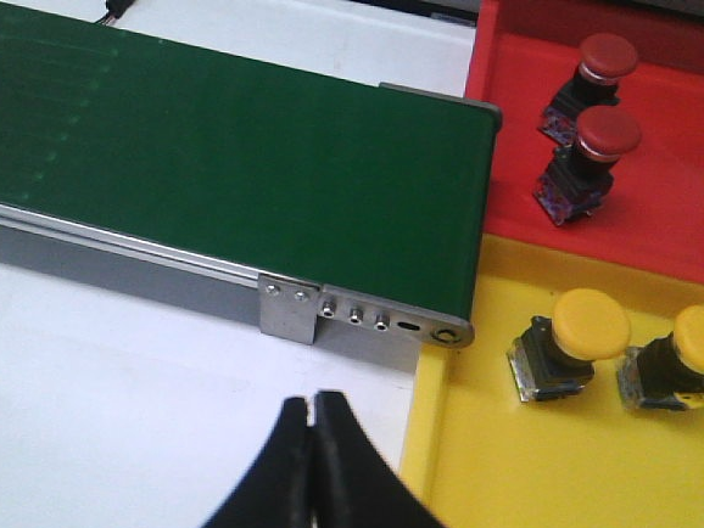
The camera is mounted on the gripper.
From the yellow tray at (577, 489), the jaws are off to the left as seen in the photo.
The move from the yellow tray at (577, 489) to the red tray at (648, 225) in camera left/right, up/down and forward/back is 9.0 cm to the right, 15.0 cm up and 9.2 cm forward.
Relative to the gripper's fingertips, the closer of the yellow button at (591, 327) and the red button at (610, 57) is the yellow button.
